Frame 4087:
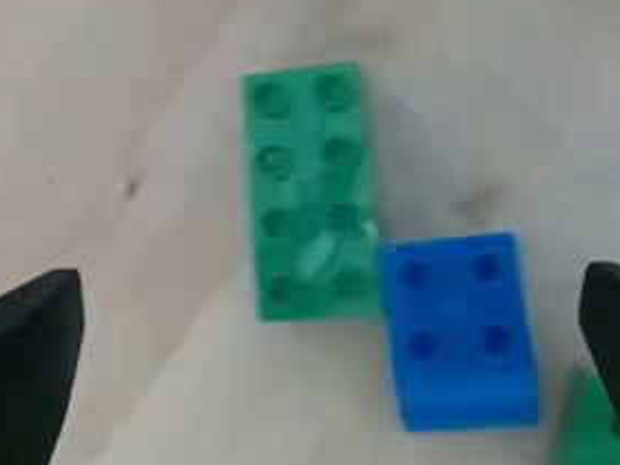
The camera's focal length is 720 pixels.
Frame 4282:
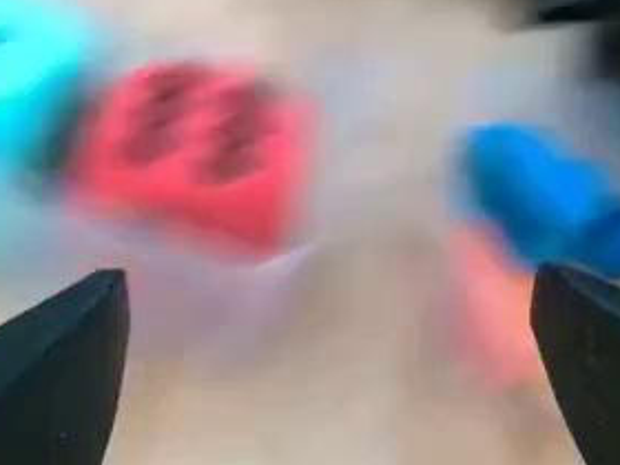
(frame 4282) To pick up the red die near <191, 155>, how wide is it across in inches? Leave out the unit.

3.3

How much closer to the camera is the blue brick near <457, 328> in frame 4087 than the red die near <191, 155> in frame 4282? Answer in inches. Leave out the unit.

3.6

